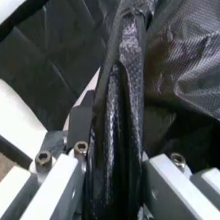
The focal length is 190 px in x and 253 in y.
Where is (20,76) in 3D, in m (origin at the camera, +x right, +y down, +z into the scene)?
(-0.200, -0.055, 0.398)

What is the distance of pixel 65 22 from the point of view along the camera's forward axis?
1.129ft

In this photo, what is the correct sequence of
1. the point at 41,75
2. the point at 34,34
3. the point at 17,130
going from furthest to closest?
1. the point at 17,130
2. the point at 41,75
3. the point at 34,34

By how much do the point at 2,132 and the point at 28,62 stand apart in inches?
10.15

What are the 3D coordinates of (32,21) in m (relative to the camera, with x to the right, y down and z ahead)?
(-0.139, -0.120, 0.323)

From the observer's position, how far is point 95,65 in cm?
43.0

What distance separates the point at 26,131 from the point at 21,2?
317 mm

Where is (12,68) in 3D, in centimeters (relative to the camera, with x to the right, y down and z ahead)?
(-21.0, -6.7, 37.7)

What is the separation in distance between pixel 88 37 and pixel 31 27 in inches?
4.45

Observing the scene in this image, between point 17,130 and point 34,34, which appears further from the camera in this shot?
point 17,130

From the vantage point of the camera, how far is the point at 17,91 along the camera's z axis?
0.428 metres

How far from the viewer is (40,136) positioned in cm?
58.5

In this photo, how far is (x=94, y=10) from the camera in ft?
1.136

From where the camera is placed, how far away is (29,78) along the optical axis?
1.335 feet

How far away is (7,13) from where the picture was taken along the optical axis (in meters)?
0.336

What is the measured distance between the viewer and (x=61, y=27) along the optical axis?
0.348 metres

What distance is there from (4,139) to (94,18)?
410 mm

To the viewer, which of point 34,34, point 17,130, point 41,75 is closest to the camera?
point 34,34

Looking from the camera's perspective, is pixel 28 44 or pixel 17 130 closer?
pixel 28 44

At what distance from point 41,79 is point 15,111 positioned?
0.146 meters

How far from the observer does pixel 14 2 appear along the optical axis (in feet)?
1.081

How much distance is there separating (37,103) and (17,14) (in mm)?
180
